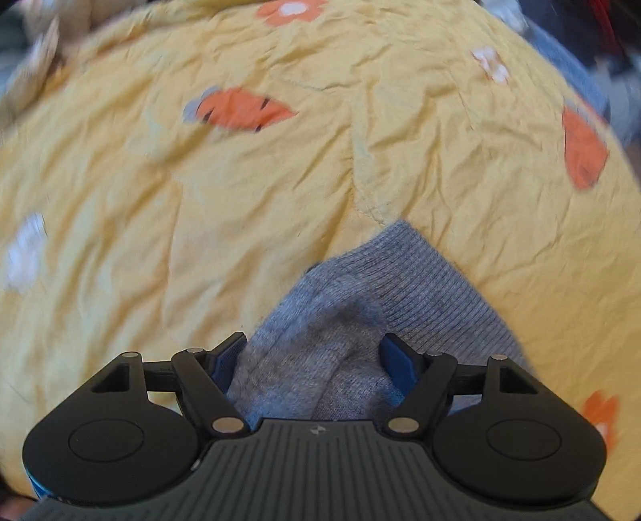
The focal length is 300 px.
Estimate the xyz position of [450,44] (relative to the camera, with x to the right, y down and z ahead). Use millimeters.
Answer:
(163, -272, 260)

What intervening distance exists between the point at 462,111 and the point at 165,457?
309mm

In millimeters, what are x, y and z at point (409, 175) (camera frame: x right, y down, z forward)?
(68, -68, 205)

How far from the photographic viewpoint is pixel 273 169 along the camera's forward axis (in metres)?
0.198

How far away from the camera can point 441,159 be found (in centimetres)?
21.2

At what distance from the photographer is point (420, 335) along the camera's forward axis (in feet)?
0.460

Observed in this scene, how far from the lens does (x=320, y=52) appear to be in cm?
24.0

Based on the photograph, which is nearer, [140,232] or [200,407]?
[200,407]

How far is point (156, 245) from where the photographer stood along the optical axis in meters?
0.181

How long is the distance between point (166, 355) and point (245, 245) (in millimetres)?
87

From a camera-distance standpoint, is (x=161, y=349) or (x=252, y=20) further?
(x=252, y=20)

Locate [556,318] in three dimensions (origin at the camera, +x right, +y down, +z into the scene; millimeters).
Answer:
(200, 42, 187)

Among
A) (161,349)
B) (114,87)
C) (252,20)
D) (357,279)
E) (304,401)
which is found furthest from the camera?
(252,20)

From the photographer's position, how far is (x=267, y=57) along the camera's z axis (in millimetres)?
234

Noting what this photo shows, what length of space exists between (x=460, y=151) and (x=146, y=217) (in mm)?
251

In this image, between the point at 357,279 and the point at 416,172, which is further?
the point at 416,172

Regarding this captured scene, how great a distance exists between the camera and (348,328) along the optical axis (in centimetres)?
13.2

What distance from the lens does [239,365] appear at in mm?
120

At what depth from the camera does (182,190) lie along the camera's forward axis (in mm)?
193

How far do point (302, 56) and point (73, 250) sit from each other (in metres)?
0.267

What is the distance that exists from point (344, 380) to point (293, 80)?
9.46 inches

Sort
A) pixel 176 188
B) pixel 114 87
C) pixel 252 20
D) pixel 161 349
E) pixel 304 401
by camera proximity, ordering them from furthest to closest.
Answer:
pixel 252 20
pixel 114 87
pixel 176 188
pixel 161 349
pixel 304 401

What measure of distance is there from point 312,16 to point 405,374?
37.4 centimetres
